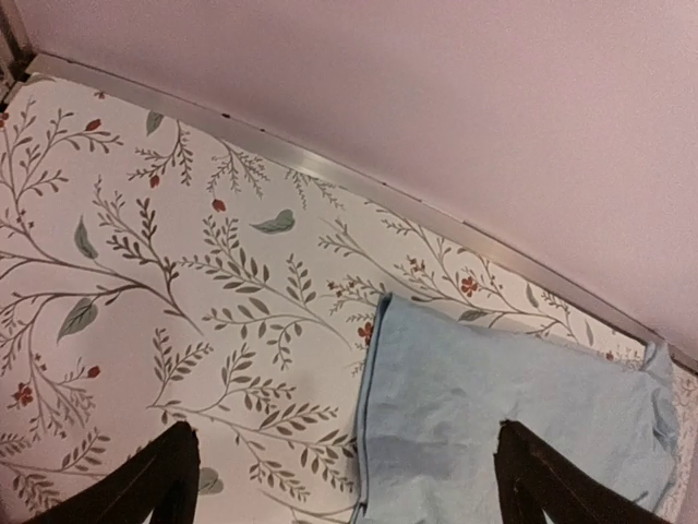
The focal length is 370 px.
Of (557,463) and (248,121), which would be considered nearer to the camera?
(557,463)

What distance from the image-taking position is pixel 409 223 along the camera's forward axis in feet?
0.874

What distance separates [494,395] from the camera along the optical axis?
0.267 m

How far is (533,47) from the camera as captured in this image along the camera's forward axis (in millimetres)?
131

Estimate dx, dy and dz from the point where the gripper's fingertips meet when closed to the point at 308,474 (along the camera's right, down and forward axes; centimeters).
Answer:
(-2.4, 8.3, 11.0)

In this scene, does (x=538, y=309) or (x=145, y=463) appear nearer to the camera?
(x=145, y=463)

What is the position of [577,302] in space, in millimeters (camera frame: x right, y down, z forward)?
(239, 47, 331)

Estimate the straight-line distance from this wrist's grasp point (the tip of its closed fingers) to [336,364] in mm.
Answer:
133

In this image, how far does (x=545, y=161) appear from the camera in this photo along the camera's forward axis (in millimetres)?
199

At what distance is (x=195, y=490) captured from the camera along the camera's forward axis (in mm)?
88

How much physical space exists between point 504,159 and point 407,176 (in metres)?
0.072

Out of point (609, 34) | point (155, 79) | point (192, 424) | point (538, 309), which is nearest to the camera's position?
point (609, 34)

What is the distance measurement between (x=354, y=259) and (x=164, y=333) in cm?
12.8

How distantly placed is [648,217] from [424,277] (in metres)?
0.176

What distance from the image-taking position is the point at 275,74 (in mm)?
193

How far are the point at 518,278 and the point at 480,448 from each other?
0.146 metres

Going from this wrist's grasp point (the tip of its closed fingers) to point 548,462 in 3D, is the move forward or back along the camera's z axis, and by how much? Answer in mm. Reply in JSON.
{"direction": "back", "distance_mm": 27}

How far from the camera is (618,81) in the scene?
12.7cm

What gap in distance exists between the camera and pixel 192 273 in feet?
0.668

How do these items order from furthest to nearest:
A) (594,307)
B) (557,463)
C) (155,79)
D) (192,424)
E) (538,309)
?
(594,307) > (538,309) > (155,79) > (192,424) > (557,463)

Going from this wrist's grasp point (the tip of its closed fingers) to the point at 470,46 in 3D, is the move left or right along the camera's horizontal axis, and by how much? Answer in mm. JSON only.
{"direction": "right", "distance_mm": 56}

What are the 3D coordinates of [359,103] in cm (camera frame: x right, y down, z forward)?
(0.8, -8.8, 20.1)

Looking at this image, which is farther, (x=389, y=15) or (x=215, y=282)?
(x=215, y=282)

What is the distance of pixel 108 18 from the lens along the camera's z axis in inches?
6.32

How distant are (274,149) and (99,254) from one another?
0.131 meters

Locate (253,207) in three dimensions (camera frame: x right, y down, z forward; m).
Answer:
(-0.057, -0.031, 0.225)

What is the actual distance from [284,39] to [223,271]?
134 millimetres
